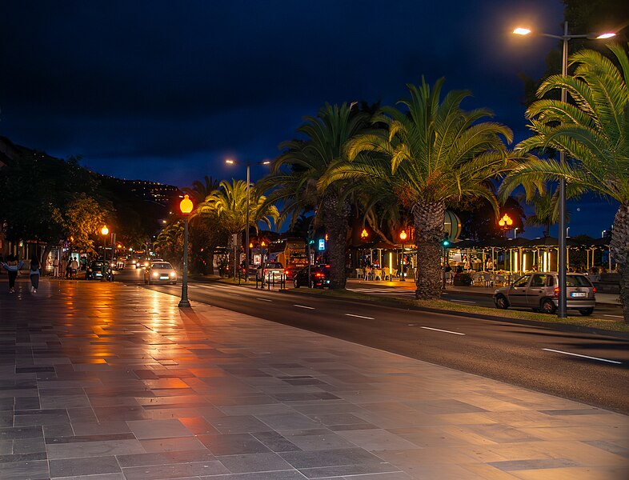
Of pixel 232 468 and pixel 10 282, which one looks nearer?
pixel 232 468

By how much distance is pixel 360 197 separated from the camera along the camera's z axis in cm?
4081

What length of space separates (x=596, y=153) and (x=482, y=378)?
1191 cm

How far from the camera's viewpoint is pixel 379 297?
1385 inches

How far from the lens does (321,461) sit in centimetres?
636

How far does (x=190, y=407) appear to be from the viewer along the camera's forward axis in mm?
8492

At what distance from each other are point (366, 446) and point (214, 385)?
3.69m

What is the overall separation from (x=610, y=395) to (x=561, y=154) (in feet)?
45.2

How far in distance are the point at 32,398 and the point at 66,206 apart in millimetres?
46128

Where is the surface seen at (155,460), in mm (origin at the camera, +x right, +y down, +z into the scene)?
(-1345, 1866, 6266)

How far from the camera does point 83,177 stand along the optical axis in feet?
191

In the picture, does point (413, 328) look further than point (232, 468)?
Yes

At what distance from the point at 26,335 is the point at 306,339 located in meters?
6.02

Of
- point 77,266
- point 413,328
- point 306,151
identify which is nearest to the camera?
point 413,328

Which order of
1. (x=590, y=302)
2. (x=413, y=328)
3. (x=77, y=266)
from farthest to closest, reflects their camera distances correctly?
(x=77, y=266) → (x=590, y=302) → (x=413, y=328)

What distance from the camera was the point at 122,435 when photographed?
7.12 m

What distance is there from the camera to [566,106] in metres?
22.0

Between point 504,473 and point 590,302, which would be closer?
point 504,473

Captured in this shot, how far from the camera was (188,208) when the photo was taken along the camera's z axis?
24.5 metres

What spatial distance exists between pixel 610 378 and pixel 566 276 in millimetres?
12956

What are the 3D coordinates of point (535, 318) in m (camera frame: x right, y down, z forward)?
(7.07, 2.52, 23.66)

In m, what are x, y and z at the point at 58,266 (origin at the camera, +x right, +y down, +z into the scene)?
(-20.30, 2.12, 58.59)

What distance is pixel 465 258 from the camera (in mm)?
63406
